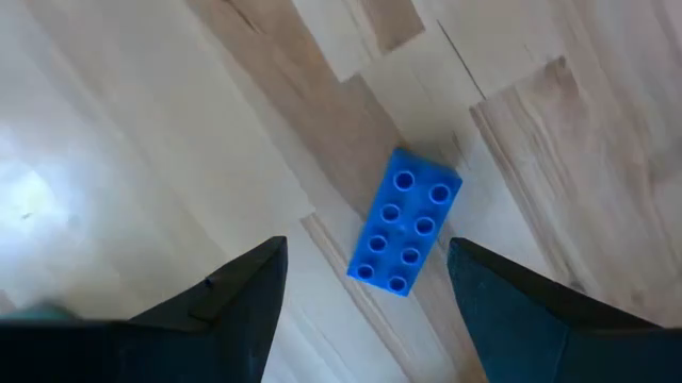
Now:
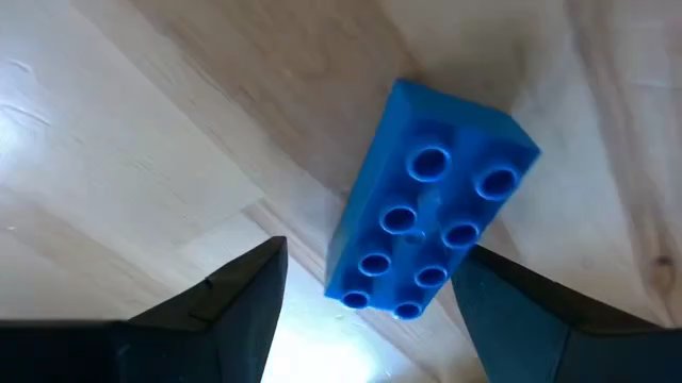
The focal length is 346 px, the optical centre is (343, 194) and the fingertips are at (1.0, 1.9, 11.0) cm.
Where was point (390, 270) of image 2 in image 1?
[386, 251]
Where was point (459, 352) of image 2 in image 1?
[442, 368]
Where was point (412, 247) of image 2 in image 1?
[399, 235]
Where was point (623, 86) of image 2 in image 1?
[513, 161]
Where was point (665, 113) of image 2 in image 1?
[541, 179]
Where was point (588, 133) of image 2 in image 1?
[502, 189]
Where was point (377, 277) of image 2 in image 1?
[379, 254]
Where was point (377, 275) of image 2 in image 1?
[379, 252]
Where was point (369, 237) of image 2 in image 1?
[374, 227]
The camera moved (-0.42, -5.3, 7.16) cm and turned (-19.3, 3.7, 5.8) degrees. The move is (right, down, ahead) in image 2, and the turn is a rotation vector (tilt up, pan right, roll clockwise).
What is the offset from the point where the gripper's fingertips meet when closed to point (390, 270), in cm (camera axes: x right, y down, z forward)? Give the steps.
Same point in image 1: (386, 251)
Lens distortion: small
With the camera's turn undone = (386, 251) rotated by (19.3, -3.7, -5.8) degrees = (363, 130)
Shift in y = 130 - 270 = -140 px
Pixels from centre = 130 - 194 = -64 px
Depth = (focal length * move down - pixels from centre * move ahead) / shift = (346 * (-5.3) - (-64) * 7.16) / (-140) = (-1833.8 - (-458.24)) / (-140) = -1375.56 / (-140) = 9.8 cm
Right of the camera = (x - centre x) * depth / focal length = (390 - 343) * 9.8 / 346 = 1.3 cm
Down from the camera = (y - centre y) * depth / focal length = (270 - 194) * 9.8 / 346 = 2.2 cm
Offset = (right, down, depth) - fingertips = (1.3, 2.2, 9.8) - (1.0, 1.9, 11.0) = (0.3, 0.3, -1.2) cm
Between the fingers? yes
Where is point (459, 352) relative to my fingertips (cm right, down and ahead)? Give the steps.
Same point in image 1: (442, 368)
Lens distortion: small
With the camera's turn undone = (442, 368) rotated by (19.3, -3.7, -5.8) degrees = (420, 229)
Shift in y = 229 - 352 = -123 px
Pixels from centre = 229 - 194 = 35 px
Depth = (focal length * move down - pixels from centre * move ahead) / shift = (346 * (-5.3) - 35 * 7.16) / (-123) = (-1833.8 - 250.6) / (-123) = -2084.4 / (-123) = 16.9 cm
Right of the camera = (x - centre x) * depth / focal length = (459 - 343) * 16.9 / 346 = 5.7 cm
Down from the camera = (y - centre y) * depth / focal length = (352 - 194) * 16.9 / 346 = 7.7 cm
Offset = (right, down, depth) - fingertips = (5.7, 7.7, 16.9) - (1.0, 1.9, 11.0) = (4.7, 5.8, 5.9) cm
Between the fingers? no
